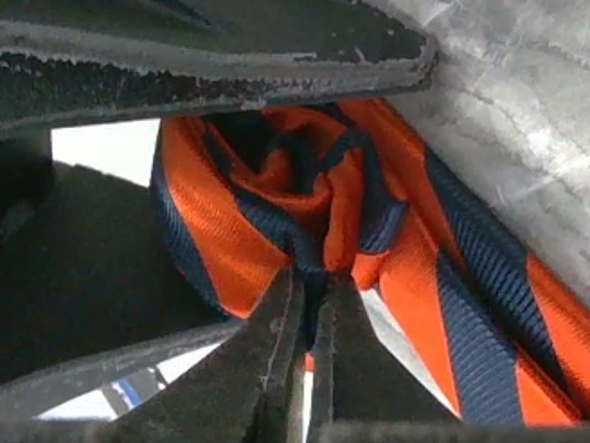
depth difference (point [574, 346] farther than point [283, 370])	3.8 centimeters
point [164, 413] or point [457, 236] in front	point [164, 413]
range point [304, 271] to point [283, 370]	4.6 centimeters
